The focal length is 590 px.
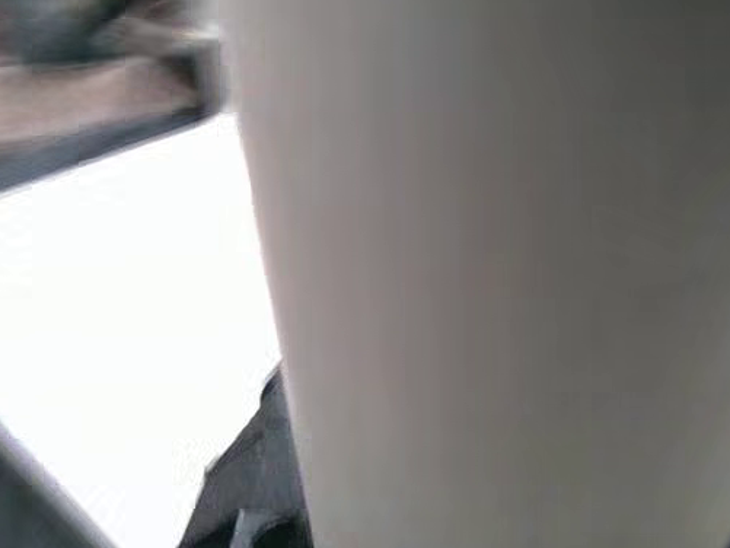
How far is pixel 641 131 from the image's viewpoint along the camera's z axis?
36mm

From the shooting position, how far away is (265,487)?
0.065 metres

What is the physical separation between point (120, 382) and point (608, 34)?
238mm

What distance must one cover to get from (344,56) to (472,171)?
12mm

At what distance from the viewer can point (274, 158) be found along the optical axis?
0.047 m

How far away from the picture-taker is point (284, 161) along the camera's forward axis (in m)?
0.047

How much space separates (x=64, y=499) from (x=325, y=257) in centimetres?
20.0

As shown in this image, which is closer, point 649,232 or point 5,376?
point 649,232

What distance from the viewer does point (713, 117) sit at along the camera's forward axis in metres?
0.035

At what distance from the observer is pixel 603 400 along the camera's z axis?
4.5cm

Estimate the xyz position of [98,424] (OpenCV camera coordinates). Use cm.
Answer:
(-9.7, 5.5, 22.4)

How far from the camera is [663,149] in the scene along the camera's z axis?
36 millimetres

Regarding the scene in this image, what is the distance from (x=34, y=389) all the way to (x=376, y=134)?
245mm

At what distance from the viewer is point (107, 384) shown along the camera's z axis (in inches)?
9.37

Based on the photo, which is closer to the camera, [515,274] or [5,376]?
[515,274]

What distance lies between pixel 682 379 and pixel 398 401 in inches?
0.89

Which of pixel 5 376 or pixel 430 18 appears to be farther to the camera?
pixel 5 376

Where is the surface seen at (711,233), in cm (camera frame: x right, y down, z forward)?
(2.4, -0.3, 3.8)

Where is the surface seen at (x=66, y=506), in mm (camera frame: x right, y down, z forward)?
(-98, 77, 202)

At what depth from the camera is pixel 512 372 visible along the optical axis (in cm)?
4.5
